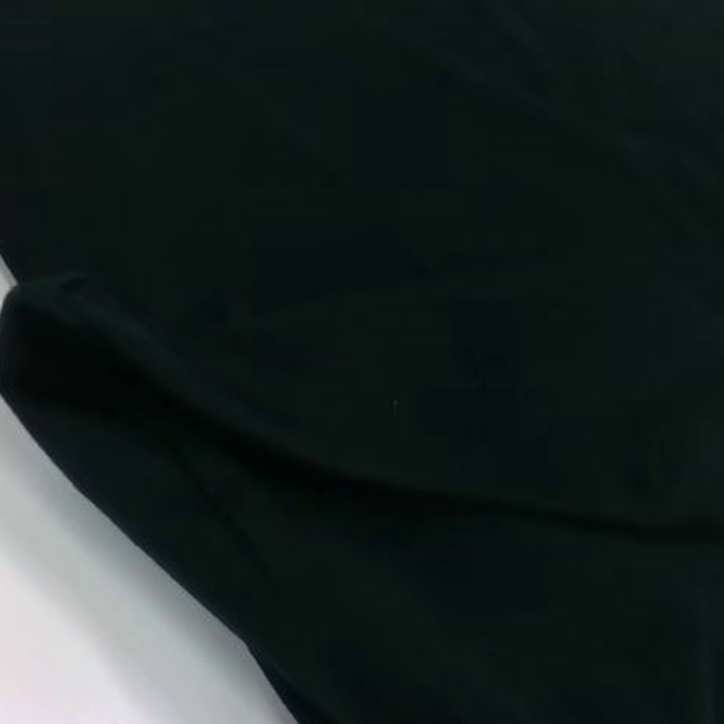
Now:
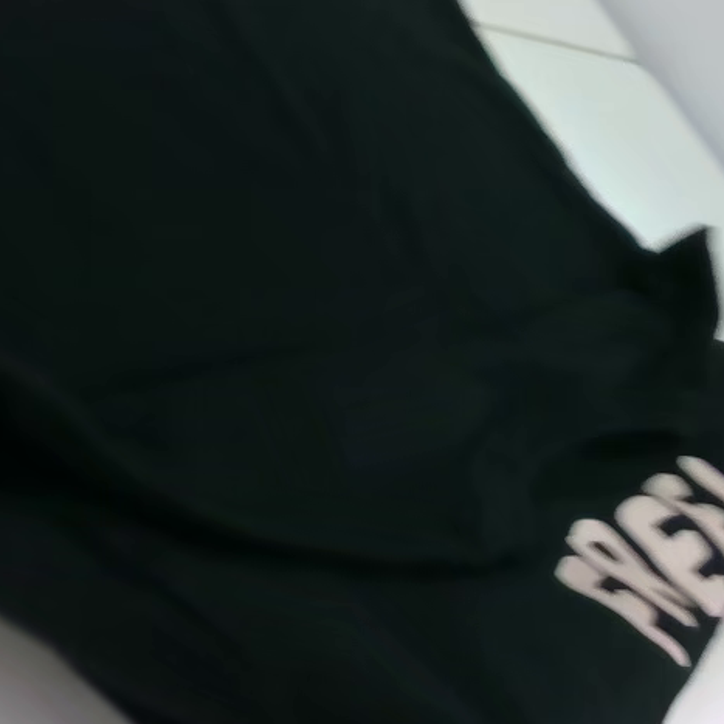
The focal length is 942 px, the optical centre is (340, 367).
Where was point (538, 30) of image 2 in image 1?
out of view
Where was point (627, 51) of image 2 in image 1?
out of view
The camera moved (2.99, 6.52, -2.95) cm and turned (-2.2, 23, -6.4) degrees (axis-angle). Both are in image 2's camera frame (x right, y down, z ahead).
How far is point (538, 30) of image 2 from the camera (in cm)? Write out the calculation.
Match in image 1: out of view, so can't triangulate
Depth by eye ≈ 76.2 cm
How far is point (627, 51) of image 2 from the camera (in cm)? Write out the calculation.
Match in image 1: out of view, so can't triangulate
Depth by eye ≈ 90.0 cm
